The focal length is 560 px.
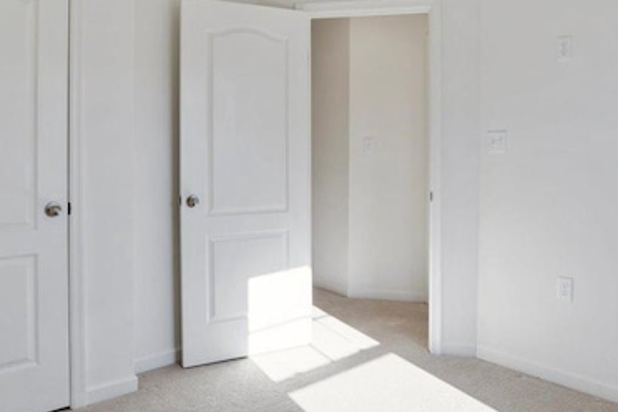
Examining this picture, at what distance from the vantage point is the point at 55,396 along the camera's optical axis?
107 inches

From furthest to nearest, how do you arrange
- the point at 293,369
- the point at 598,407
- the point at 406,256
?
the point at 406,256
the point at 293,369
the point at 598,407

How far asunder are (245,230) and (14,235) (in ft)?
3.90

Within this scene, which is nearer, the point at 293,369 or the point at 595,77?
the point at 595,77

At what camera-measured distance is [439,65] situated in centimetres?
322

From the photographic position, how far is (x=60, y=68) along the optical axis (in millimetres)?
2606

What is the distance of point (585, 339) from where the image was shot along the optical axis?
281cm

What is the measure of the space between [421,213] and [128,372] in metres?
2.54

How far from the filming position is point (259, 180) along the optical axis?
10.9ft

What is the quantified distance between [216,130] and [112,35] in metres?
0.74

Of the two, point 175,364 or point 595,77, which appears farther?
point 175,364

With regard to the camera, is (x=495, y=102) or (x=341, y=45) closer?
(x=495, y=102)

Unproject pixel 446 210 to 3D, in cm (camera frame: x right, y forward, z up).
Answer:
(82, 329, -2)

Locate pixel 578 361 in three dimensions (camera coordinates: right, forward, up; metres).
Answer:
(1.39, 2.85, -0.79)

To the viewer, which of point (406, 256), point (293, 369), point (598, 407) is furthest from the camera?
point (406, 256)

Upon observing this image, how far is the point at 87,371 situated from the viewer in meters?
2.80

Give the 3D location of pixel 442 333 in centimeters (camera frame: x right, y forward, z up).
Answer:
(80, 336, -75)

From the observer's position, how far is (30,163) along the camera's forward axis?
257cm

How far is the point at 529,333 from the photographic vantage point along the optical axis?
10.1 feet

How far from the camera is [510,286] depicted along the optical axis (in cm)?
314

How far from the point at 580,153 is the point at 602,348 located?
38.2 inches

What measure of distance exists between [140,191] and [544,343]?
233 cm

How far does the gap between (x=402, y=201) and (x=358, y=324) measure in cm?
113
